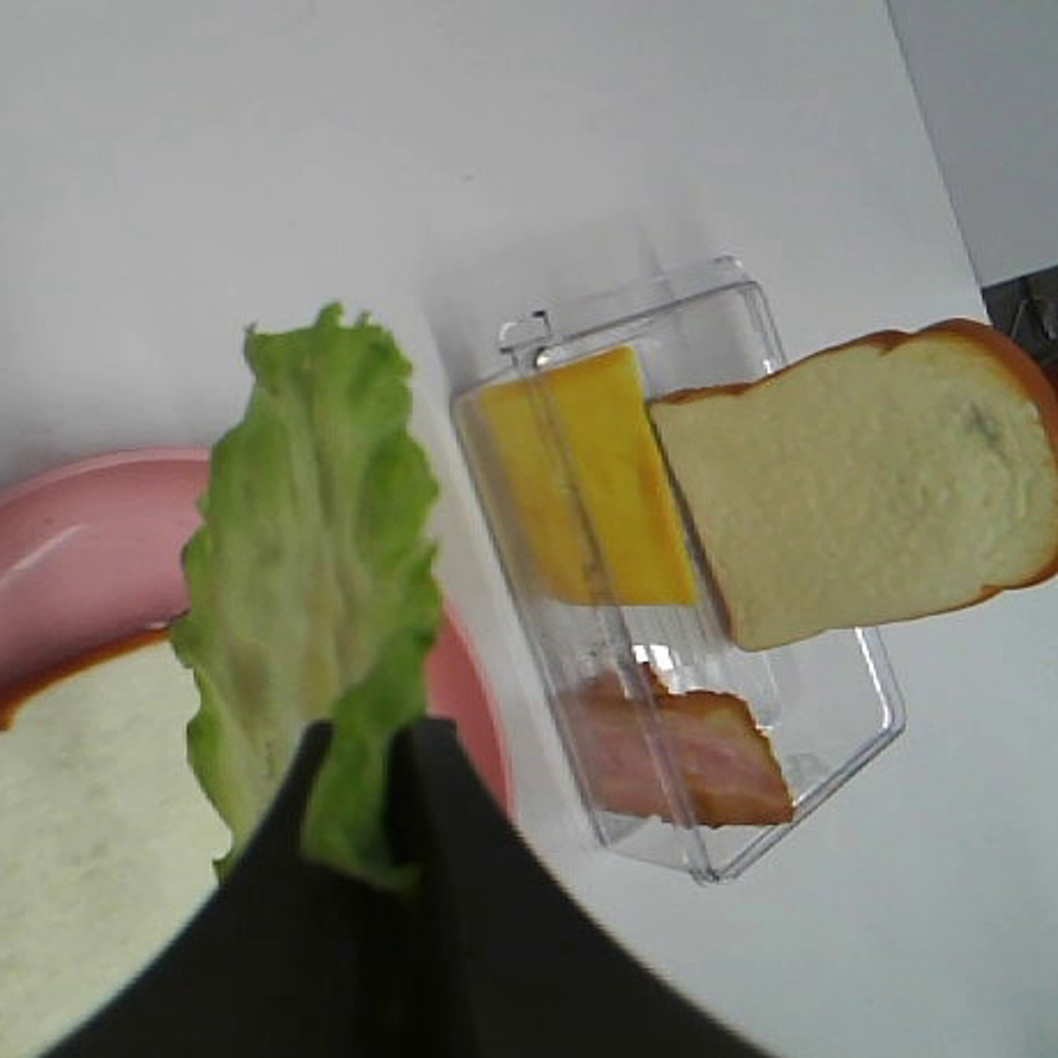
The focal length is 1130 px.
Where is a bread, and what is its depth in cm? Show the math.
Location: (886, 482)
Opposite edges: (836, 347), (918, 617)
Apparent size = √((918 - 836)² + (617 - 347)²) = 282 px
Actual size ≈ 10.1 cm
Depth = focal length × actual size / apparent size = 1130 × 10.1 / 282 = 40.5 cm
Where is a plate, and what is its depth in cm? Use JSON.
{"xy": [65, 563], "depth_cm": 31.0}
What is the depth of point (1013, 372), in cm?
37.6
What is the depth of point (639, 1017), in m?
0.07
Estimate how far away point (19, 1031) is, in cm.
26.6
